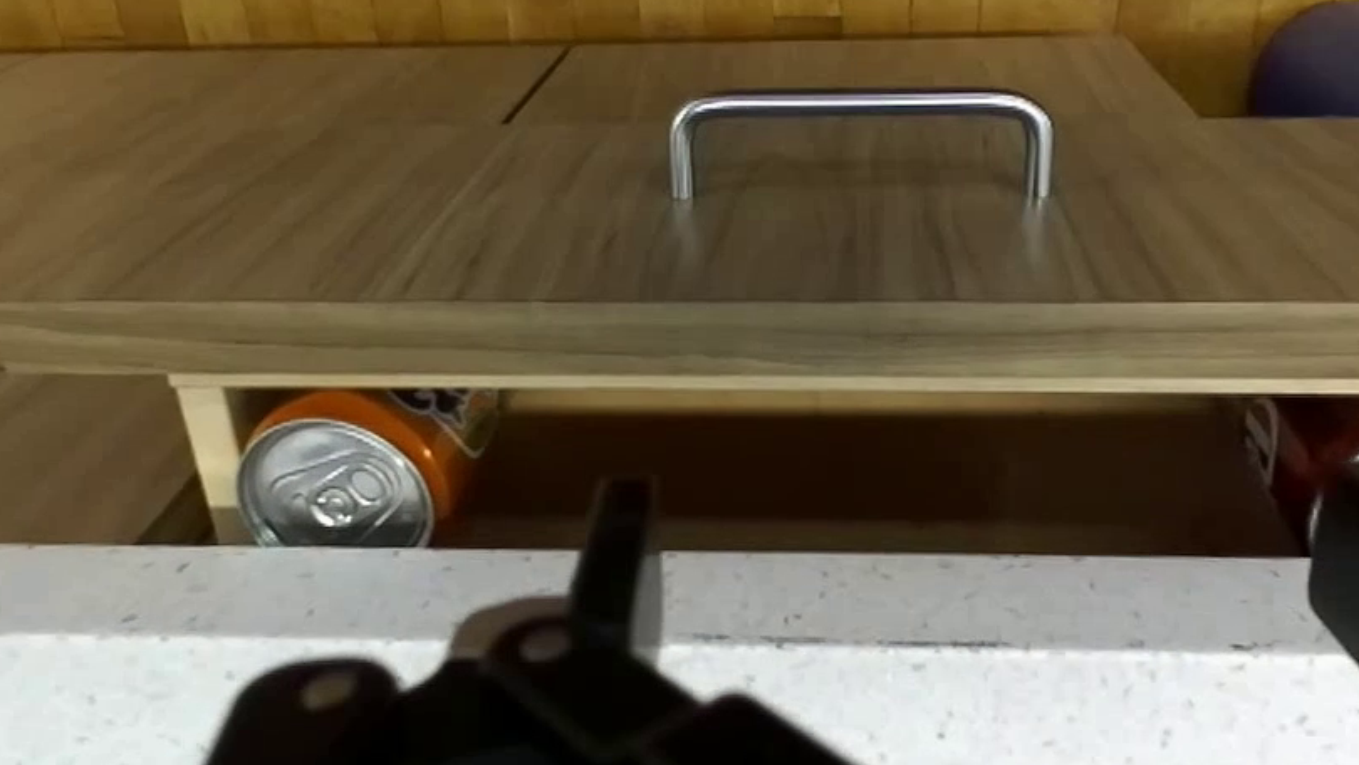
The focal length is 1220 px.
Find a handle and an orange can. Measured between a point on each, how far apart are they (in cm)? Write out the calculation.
Handle: at (900, 103), depth ~ 33.9 cm
Orange can: at (363, 455), depth ~ 32.3 cm
Gap in the image plane ~ 17.3 cm
Depth gap = 33.9 - 32.3 = 1.6 cm
Distance = sqrt(gap in the image plane**2 + depth gap**2) = sqrt(17.3**2 + 1.6**2) = 17.4 cm
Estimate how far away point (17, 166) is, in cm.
73.3
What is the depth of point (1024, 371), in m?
0.29
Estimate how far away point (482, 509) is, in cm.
38.3
